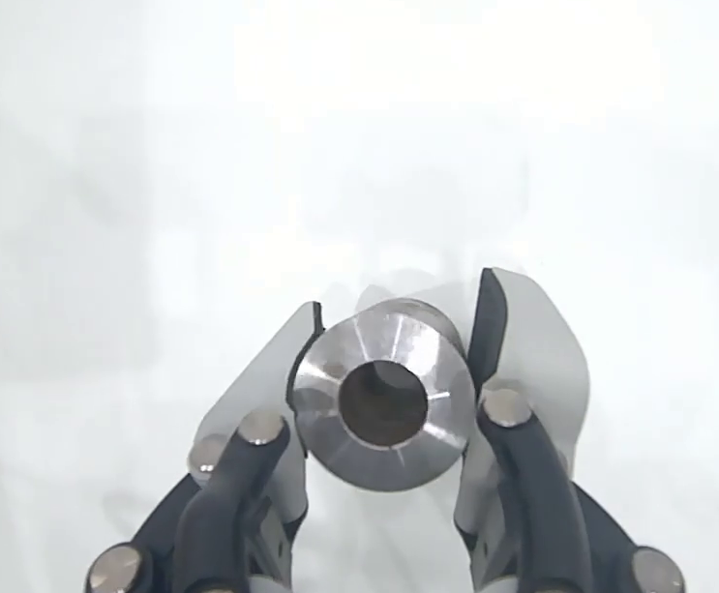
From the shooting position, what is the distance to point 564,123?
0.409 feet

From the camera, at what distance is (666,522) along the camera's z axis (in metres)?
0.130

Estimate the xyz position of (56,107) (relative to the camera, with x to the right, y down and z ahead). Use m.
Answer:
(-0.110, -0.067, 0.173)

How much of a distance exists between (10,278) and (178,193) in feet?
0.269

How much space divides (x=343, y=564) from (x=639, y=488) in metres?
0.100

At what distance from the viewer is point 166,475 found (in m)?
0.179

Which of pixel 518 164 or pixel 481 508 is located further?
pixel 518 164

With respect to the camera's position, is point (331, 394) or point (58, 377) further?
point (58, 377)

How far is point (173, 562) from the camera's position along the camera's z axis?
70 millimetres

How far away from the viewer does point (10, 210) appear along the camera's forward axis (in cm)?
18.5

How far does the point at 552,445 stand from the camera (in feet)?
0.262

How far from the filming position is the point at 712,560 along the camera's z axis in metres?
0.128

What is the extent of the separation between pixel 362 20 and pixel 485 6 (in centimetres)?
3.7

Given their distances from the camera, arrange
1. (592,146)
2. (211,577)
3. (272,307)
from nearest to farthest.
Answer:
(211,577) < (592,146) < (272,307)

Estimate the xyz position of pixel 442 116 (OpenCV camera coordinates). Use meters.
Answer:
(0.024, -0.052, 0.134)

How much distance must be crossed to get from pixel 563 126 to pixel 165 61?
13.1 cm

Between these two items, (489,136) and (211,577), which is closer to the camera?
(211,577)

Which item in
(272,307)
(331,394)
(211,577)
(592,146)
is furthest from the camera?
(272,307)

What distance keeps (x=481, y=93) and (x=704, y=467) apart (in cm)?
12.7

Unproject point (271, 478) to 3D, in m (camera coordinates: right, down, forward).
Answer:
(-0.015, 0.032, 0.084)

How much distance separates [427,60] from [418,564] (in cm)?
16.0

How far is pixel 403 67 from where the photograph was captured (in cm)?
13.6

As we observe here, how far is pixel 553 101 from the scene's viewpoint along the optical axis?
0.409ft
